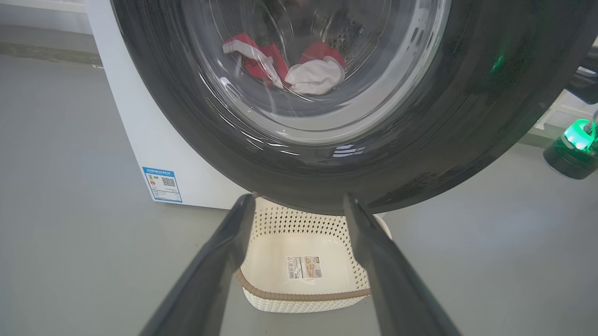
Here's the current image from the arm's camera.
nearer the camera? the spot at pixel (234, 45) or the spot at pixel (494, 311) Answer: the spot at pixel (234, 45)
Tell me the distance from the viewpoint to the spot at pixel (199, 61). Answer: 33 cm
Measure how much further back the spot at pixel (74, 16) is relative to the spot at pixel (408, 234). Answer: 26 cm
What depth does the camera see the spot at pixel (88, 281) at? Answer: 43 cm
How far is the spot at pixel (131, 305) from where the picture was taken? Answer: 42 cm
